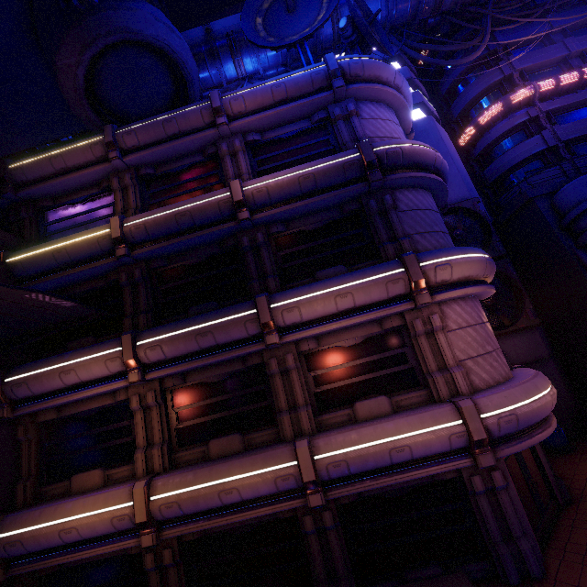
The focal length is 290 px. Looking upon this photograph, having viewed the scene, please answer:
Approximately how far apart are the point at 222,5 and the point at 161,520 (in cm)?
5445

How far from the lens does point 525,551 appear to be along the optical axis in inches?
308

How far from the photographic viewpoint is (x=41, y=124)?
55.8ft

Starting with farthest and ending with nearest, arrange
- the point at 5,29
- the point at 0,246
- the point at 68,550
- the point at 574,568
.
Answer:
the point at 5,29 > the point at 0,246 > the point at 68,550 > the point at 574,568

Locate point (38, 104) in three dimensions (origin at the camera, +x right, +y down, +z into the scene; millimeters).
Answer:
(-13905, -10310, 15977)

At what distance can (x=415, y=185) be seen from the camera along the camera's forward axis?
1156 centimetres

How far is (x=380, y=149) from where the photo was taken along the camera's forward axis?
10.8 metres

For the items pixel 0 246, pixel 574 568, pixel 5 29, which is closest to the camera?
pixel 574 568

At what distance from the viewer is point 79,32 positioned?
10703mm

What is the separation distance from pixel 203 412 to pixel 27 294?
622 cm

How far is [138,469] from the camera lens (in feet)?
31.6

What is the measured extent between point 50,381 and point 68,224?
714 cm

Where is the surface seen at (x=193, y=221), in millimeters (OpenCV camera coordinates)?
(-3791, -2743, 11180)

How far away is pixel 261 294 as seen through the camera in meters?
9.87

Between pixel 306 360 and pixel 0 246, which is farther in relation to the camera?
pixel 0 246

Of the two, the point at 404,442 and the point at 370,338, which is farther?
the point at 370,338

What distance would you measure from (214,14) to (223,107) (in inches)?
696

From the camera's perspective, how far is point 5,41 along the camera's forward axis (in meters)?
13.2

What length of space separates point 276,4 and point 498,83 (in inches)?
864

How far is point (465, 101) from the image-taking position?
26.9 m

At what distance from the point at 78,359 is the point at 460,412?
40.5 ft

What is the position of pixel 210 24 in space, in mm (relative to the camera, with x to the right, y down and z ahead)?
(-6390, -20723, 22594)

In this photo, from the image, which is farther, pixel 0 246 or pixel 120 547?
pixel 0 246
